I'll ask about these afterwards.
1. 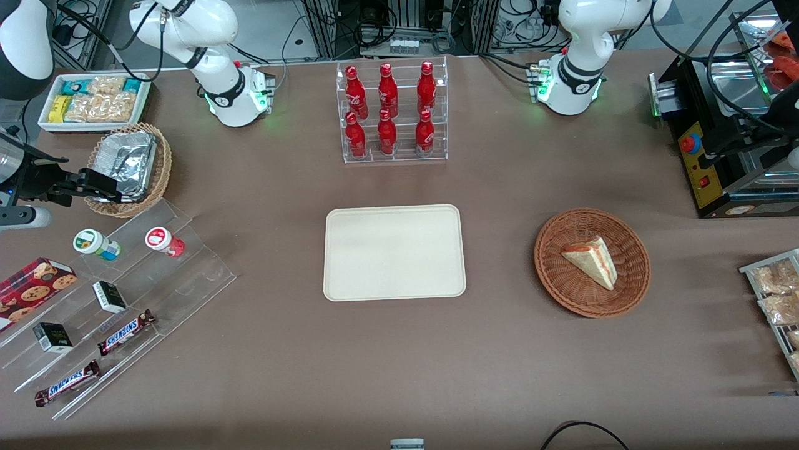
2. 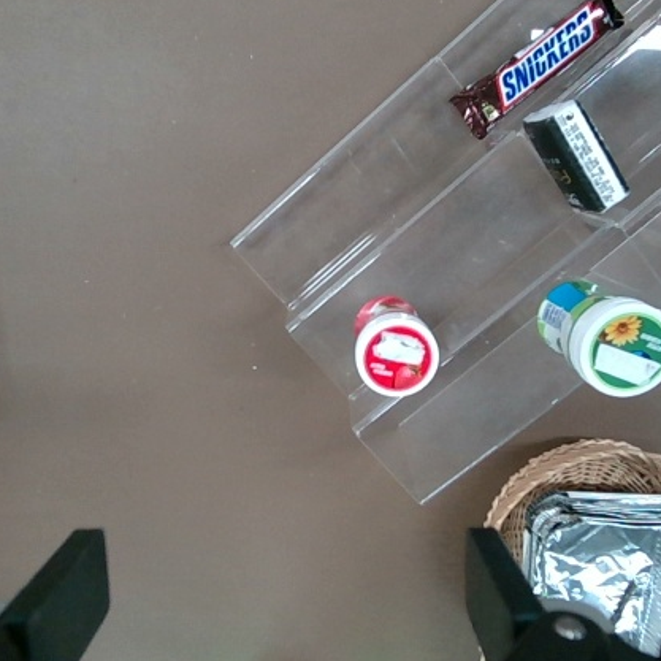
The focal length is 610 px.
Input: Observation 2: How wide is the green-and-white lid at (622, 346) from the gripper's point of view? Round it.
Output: 2 inches
